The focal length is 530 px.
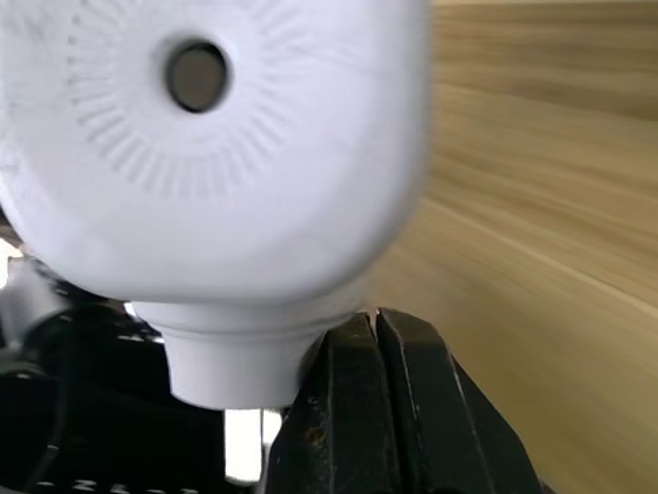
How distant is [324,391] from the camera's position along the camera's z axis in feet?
0.216

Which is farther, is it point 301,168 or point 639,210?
point 639,210

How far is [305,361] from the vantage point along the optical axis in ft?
0.249

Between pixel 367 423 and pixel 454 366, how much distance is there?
0.017 meters

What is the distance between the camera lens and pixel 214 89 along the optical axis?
0.209ft

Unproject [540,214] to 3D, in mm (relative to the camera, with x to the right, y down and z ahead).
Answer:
(114, -17, 289)

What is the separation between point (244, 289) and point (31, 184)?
1.08 inches

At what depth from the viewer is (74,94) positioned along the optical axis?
61mm

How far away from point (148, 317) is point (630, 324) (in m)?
0.225

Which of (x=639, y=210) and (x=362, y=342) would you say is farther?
(x=639, y=210)

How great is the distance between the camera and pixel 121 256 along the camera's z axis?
6.1 cm

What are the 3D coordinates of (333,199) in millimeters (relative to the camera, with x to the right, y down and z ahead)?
(0, -5, 61)

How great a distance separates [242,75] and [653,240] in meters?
0.231

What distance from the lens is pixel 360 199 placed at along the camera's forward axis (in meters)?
0.061

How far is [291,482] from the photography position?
2.22 inches

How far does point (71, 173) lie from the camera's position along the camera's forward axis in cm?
6.1

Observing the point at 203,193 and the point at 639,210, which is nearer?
the point at 203,193

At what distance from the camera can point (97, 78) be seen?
61 mm

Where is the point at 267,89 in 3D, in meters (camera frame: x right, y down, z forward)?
(-0.007, -0.018, 0.061)

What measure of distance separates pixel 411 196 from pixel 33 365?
0.351m
